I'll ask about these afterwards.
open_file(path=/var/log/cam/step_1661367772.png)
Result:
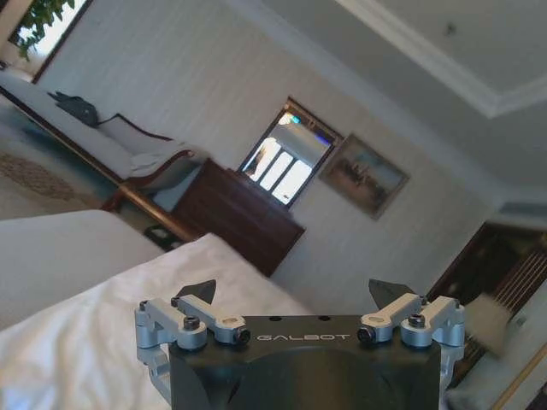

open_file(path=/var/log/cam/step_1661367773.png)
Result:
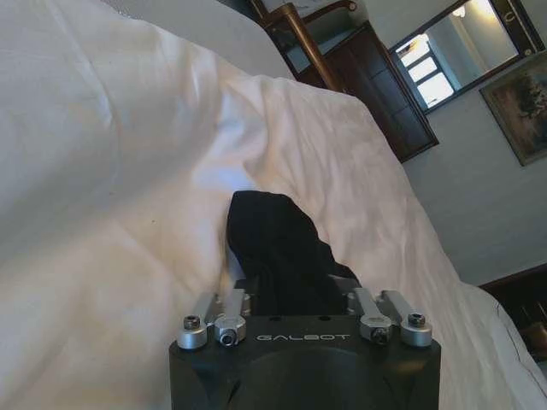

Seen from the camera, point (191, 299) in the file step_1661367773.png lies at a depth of 0.18 meters.
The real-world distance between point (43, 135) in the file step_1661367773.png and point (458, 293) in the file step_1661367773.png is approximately 1.25 meters.
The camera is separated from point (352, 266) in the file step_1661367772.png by 3.70 meters.
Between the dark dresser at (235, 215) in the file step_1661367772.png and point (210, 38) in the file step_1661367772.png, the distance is 1.94 meters.
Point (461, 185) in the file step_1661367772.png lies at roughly 3.64 meters from the camera.
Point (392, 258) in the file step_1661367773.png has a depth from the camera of 0.55 meters.
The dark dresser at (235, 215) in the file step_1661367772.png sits 3.23 meters from the camera.
